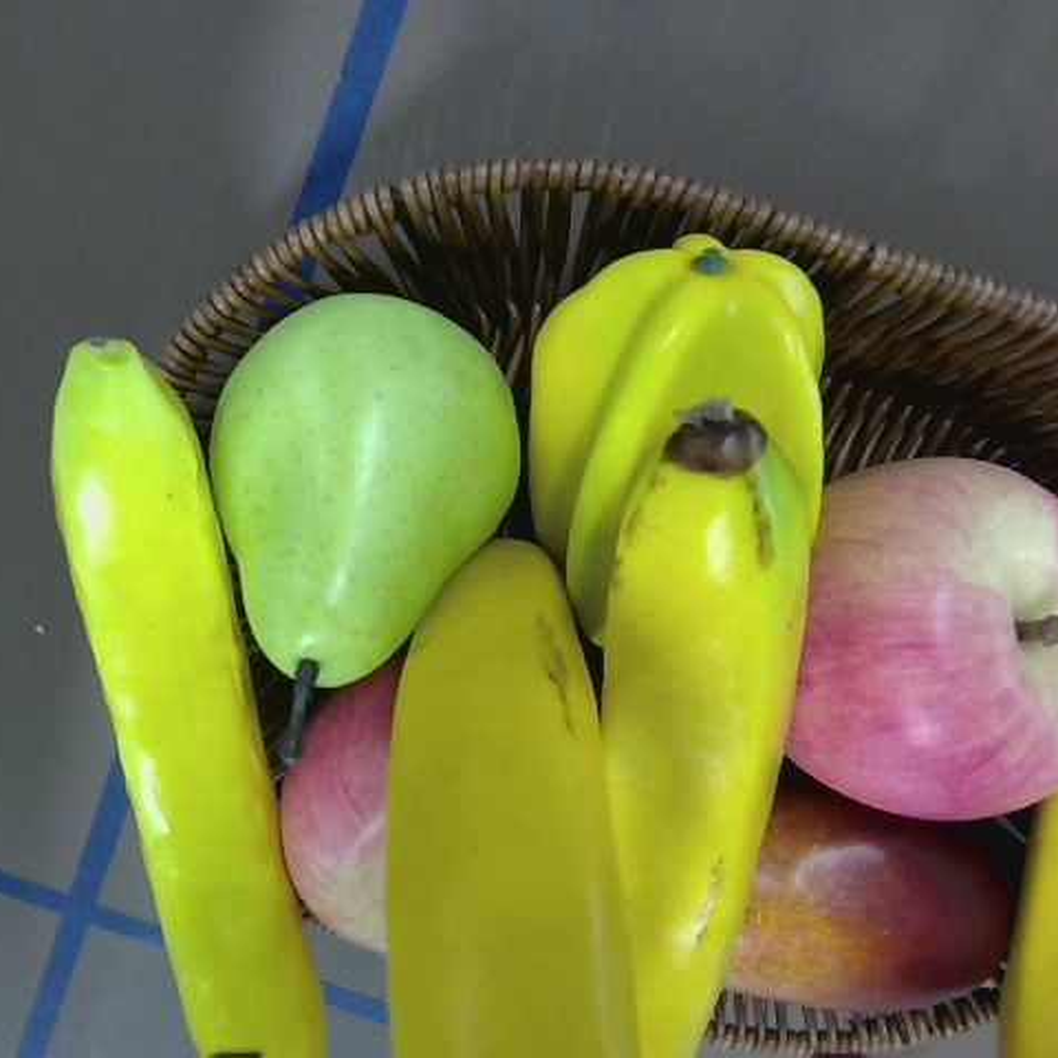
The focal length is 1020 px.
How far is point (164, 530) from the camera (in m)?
0.218
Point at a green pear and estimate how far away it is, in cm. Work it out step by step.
Position in the image: (366, 439)
Opposite edges: (216, 415), (434, 593)
Size in the image = sqrt((434 - 216)**2 + (593 - 415)**2) = 281 px
Actual size ~ 6.4 cm
Distance from the camera = focal length * actual size / size in the image = 1020 * 6.4 / 281 = 23.2 cm
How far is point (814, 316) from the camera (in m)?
0.210
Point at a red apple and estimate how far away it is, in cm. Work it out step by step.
Position in the image: (959, 666)
Opposite edges: (939, 819), (986, 463)
Size in the image = sqrt((986 - 939)**2 + (819 - 463)**2) = 359 px
Actual size ~ 7.9 cm
Distance from the camera = focal length * actual size / size in the image = 1020 * 7.9 / 359 = 22.4 cm
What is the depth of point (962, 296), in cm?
21.7
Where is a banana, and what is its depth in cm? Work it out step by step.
Position in the image: (710, 574)
Opposite edges: (603, 722), (783, 738)
Size in the image = sqrt((783 - 603)**2 + (738 - 722)**2) = 181 px
Actual size ~ 3.4 cm
Distance from the camera = focal length * actual size / size in the image = 1020 * 3.4 / 181 = 19.2 cm
